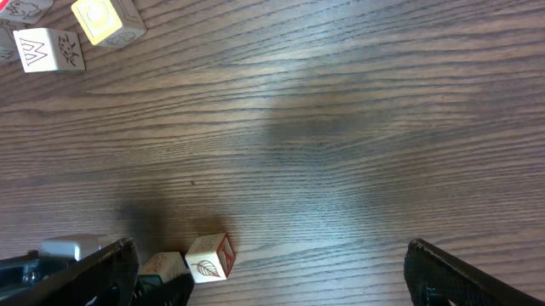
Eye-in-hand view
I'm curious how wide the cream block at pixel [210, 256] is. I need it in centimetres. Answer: 4.4 centimetres
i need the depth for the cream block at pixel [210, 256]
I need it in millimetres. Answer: 233 millimetres
